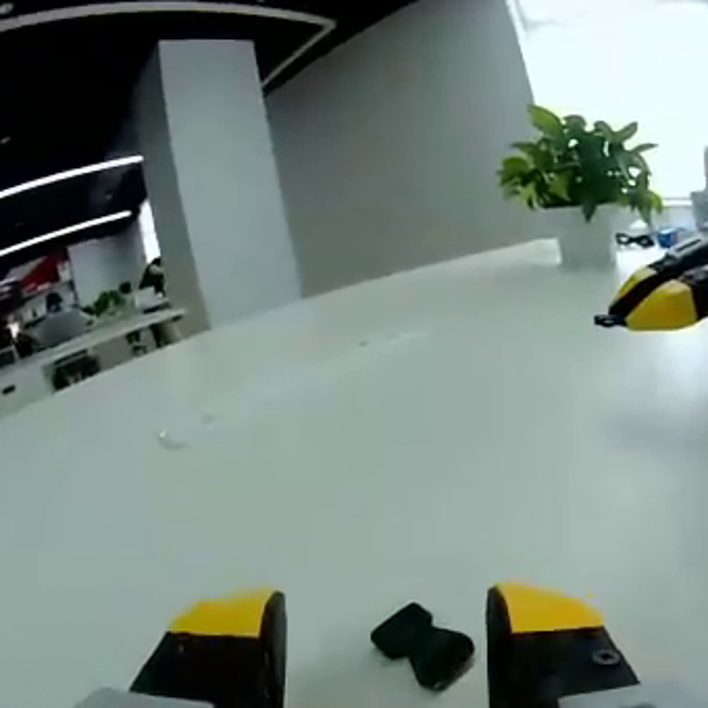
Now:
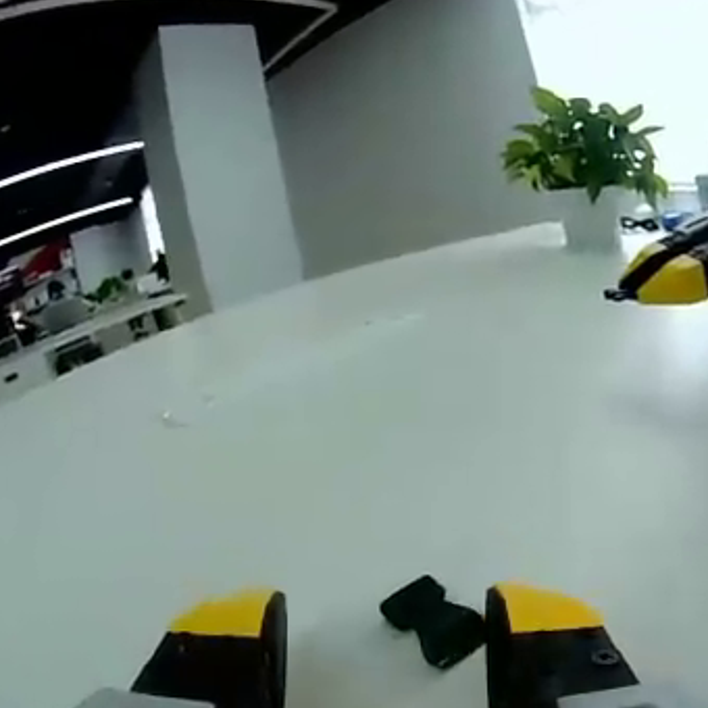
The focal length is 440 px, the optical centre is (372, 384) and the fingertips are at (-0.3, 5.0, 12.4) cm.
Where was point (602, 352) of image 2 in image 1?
[597, 372]
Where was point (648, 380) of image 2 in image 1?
[642, 397]
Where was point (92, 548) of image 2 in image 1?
[91, 564]
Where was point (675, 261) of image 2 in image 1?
[665, 286]
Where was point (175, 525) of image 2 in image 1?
[172, 543]
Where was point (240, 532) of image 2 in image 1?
[237, 551]
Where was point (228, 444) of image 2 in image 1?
[223, 465]
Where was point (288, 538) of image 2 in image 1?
[284, 559]
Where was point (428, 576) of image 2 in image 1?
[414, 604]
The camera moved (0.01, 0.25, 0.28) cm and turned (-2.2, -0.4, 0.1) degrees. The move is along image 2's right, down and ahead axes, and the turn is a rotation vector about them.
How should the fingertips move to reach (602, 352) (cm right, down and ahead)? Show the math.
Match in image 1: (597, 372)
Lens distortion: too large to triangulate
Depth by eye ~ 26.9 cm
Right of the camera ~ 15.6 cm
Down from the camera ~ -2.1 cm
Offset = (right, down, depth) - fingertips = (15.6, -2.1, 26.9) - (-0.3, 5.0, 12.4) = (15.9, -7.1, 14.5) cm
Would closing now pinch that exact spot? no
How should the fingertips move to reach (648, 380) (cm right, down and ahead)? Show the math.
Match in image 1: (642, 397)
Lens distortion: too large to triangulate
Depth by eye ~ 21.9 cm
Right of the camera ~ 16.0 cm
Down from the camera ~ -0.3 cm
Offset = (right, down, depth) - fingertips = (16.0, -0.3, 21.9) - (-0.3, 5.0, 12.4) = (16.3, -5.3, 9.5) cm
Would closing now pinch that exact spot? no
